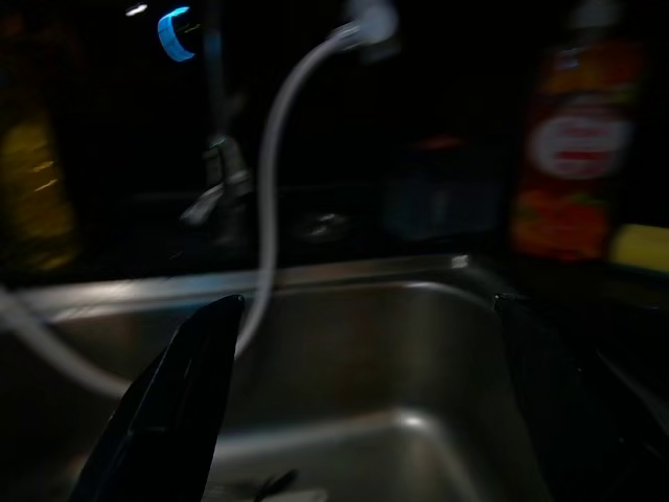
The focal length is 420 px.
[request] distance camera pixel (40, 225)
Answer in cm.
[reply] around 43.6 centimetres
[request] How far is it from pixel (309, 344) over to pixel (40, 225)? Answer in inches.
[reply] around 12.2 inches
